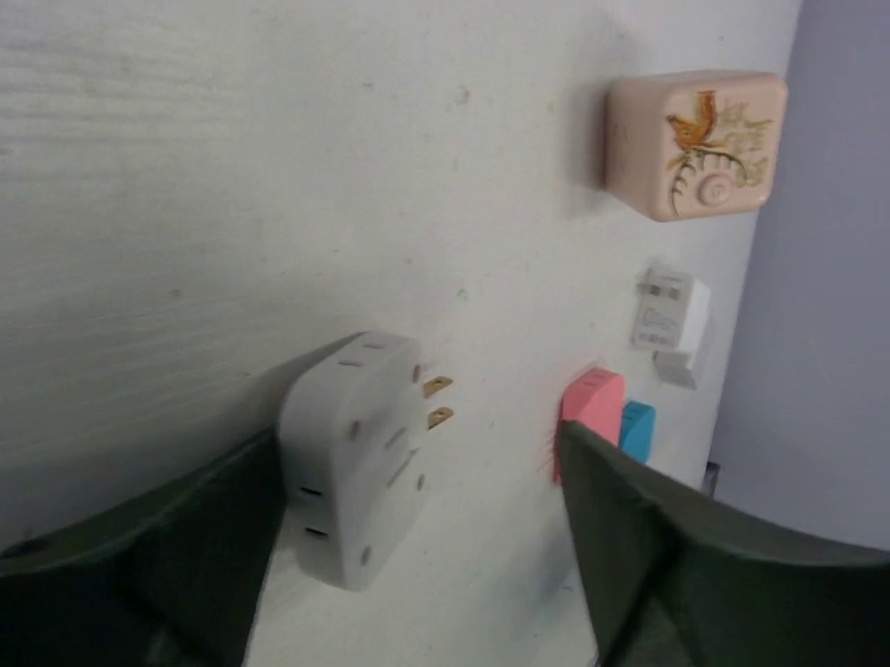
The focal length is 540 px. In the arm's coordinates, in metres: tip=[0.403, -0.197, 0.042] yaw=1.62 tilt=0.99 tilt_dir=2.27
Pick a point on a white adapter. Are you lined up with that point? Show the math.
White adapter: pixel (353, 420)
Spot straight below the gripper: (394, 415)
Error right in the image ~ -0.020 m
Error up in the image ~ 0.008 m
Image right, in the arm's axes = (cos(yaw), sin(yaw)) = (cos(1.62), sin(1.62)) = (-0.049, 0.999)
Image up, in the arm's axes = (-sin(yaw), cos(yaw)) = (-0.999, -0.049)
Move = error right * image right + error up * image up = -0.020 * (-0.049, 0.999) + 0.008 * (-0.999, -0.049) = (-0.007, -0.020) m
Target = tip + move = (0.403, -0.197) + (-0.007, -0.020) = (0.396, -0.217) m
Length of the move = sqrt((-0.007)**2 + (-0.020)**2) = 0.021 m
Lined up (within 0.02 m)? 0.021 >= 0.02, so no
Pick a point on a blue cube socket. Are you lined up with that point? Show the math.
Blue cube socket: pixel (637, 417)
Spot straight below the gripper: (394, 415)
Error right in the image ~ 0.247 m
Error up in the image ~ -0.097 m
Image right, in the arm's axes = (cos(yaw), sin(yaw)) = (cos(1.62), sin(1.62)) = (-0.049, 0.999)
Image up, in the arm's axes = (-sin(yaw), cos(yaw)) = (-0.999, -0.049)
Move = error right * image right + error up * image up = 0.247 * (-0.049, 0.999) + (-0.097) * (-0.999, -0.049) = (0.085, 0.252) m
Target = tip + move = (0.403, -0.197) + (0.085, 0.252) = (0.488, 0.055) m
Length of the move = sqrt(0.085**2 + 0.252**2) = 0.266 m
Lined up (within 0.02 m)? 0.266 >= 0.02, so no
